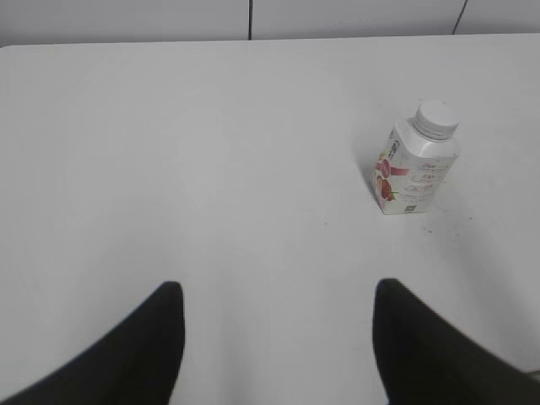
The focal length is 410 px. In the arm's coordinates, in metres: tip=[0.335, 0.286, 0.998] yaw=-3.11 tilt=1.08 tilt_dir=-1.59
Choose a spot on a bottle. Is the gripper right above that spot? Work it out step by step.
Bottle: pixel (413, 167)
Going straight down, the gripper lands: below the picture
Error right in the picture ≈ 0.139 m
Error up in the picture ≈ 0.210 m
Picture right, in the arm's axes = (cos(yaw), sin(yaw)) = (cos(-3.11), sin(-3.11)) = (-1.000, -0.032)
Picture up, in the arm's axes = (-sin(yaw), cos(yaw)) = (0.032, -1.000)
Move = error right × picture right + error up × picture up = 0.139 × (-1.000, -0.032) + 0.210 × (0.032, -1.000) = (-0.132, -0.214) m
Target = tip + move = (0.335, 0.286) + (-0.132, -0.214) = (0.203, 0.072) m
Length of the move = √((-0.132)² + (-0.214)²) = 0.251 m
Lined up (within 0.02 m)? 0.251 ≥ 0.02, so no
